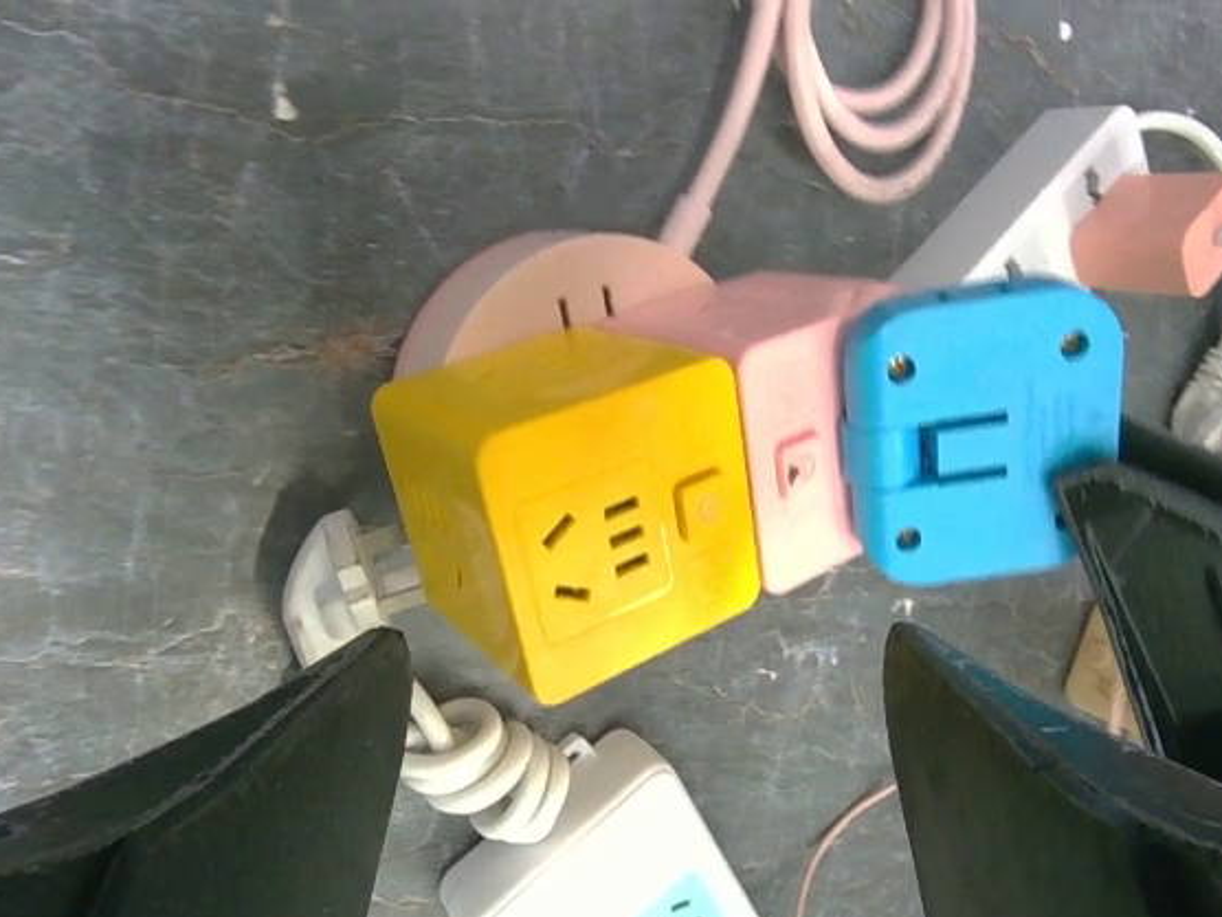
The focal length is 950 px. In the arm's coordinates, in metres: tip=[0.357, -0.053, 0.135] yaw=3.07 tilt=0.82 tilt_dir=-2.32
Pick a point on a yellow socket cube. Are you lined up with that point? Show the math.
Yellow socket cube: at (576, 520)
Going straight down, the gripper lands at: (529, 583)
Gap right in the picture: about 0.010 m
Gap up in the picture: about 0.011 m
Picture right, in the arm's axes = (cos(yaw), sin(yaw)) = (cos(3.07), sin(3.07)) = (-0.997, 0.072)
Picture up, in the arm's axes = (-sin(yaw), cos(yaw)) = (-0.072, -0.997)
Move = gap right * picture right + gap up * picture up = 0.010 * (-0.997, 0.072) + 0.011 * (-0.072, -0.997) = (-0.011, -0.010) m
New position = tip + move = (0.357, -0.053) + (-0.011, -0.010) = (0.346, -0.063) m
Length of the move = sqrt((-0.011)^2 + (-0.010)^2) = 0.015 m
Lined up (within 0.02 m)? 0.015 < 0.02, so yes
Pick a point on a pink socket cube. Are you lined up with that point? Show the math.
Pink socket cube: at (785, 451)
Going straight down, the gripper lands at: (529, 583)
Gap right in the picture: about 0.061 m
Gap up in the picture: about 0.018 m
Picture right, in the arm's axes = (cos(yaw), sin(yaw)) = (cos(3.07), sin(3.07)) = (-0.997, 0.072)
Picture up, in the arm's axes = (-sin(yaw), cos(yaw)) = (-0.072, -0.997)
Move = gap right * picture right + gap up * picture up = 0.061 * (-0.997, 0.072) + 0.018 * (-0.072, -0.997) = (-0.062, -0.014) m
New position = tip + move = (0.357, -0.053) + (-0.062, -0.014) = (0.295, -0.067) m
Length of the move = sqrt((-0.062)^2 + (-0.014)^2) = 0.064 m
Lined up (within 0.02 m)? 0.064 >= 0.02, so no
